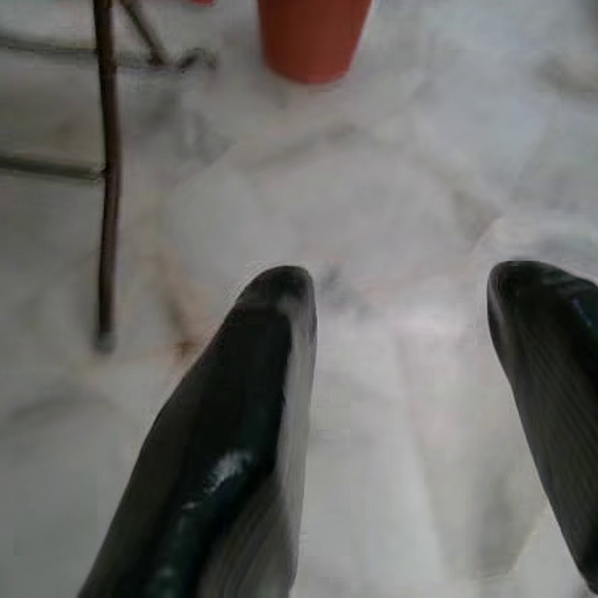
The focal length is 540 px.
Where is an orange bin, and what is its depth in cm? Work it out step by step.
Location: (315, 17)
Opposite edges: (260, 25), (364, 25)
Apparent span = 364 − 260 = 104 px
True span ≈ 19.1 cm
Distance from the camera = focal length × true span ÷ apparent span = 540 × 19.1 ÷ 104 = 99.2 cm
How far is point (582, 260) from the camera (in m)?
0.955
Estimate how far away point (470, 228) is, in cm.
95.4
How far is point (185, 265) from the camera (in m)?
0.841
